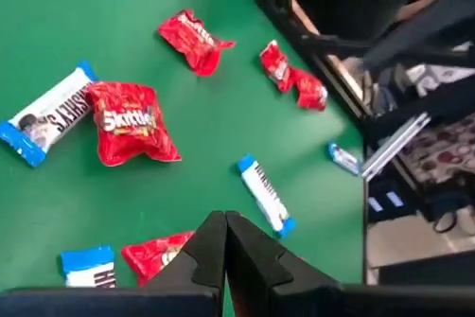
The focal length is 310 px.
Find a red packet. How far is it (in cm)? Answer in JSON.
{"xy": [181, 29], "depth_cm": 32.8}
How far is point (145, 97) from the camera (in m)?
0.262
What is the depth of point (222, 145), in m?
0.323
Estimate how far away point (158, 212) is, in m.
0.244
